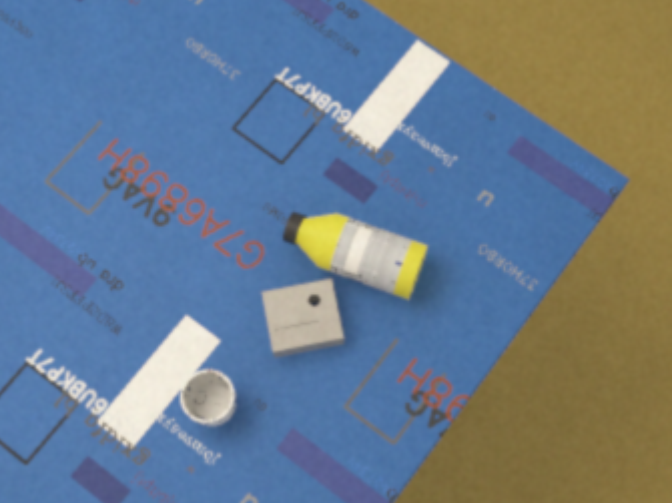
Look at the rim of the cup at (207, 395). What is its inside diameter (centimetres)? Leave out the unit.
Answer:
4
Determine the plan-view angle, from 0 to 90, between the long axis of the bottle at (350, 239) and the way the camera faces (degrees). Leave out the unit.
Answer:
65
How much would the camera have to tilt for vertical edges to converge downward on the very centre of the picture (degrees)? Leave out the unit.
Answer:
18
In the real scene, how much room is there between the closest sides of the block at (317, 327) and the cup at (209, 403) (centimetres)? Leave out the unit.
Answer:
5
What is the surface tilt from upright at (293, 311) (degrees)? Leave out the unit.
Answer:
90
